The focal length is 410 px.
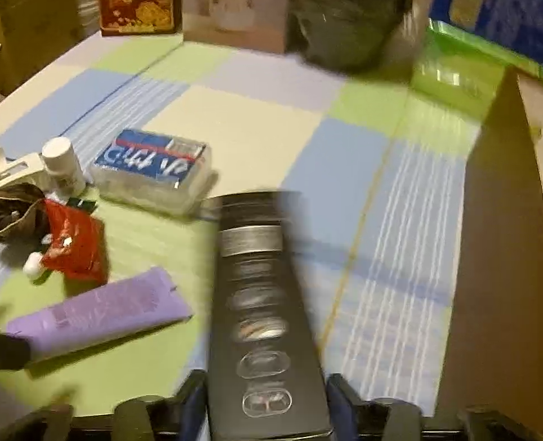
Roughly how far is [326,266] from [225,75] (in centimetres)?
27.5

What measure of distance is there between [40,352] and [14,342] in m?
0.052

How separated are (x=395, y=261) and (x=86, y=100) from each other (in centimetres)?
34.8

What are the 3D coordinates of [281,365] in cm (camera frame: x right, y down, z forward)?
(0.3, 4.3, 12.0)

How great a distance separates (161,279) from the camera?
0.847 feet

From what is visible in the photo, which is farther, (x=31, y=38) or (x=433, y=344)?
(x=31, y=38)

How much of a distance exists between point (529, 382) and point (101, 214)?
0.295 metres

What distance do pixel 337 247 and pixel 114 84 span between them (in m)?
0.314

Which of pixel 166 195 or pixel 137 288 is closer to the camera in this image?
pixel 137 288

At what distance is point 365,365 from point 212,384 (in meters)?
0.147

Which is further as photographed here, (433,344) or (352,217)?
(352,217)

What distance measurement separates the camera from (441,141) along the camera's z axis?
0.408 meters

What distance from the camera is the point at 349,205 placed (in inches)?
12.91

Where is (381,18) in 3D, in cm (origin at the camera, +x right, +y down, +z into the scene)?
(11.7, -22.2, 41.1)

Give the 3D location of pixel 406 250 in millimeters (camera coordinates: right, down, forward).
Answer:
(100, 20, 302)

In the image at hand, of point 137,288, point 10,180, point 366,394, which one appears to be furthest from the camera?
point 10,180

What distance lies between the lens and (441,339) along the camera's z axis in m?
0.253

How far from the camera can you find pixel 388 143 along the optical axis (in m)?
0.392

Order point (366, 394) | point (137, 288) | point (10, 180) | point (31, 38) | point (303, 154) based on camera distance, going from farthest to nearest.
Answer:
point (31, 38), point (303, 154), point (10, 180), point (137, 288), point (366, 394)

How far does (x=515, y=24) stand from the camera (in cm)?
35.1

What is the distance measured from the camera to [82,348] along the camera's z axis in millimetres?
226

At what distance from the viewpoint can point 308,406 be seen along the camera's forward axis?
0.360ft

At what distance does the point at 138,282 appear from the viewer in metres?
0.248
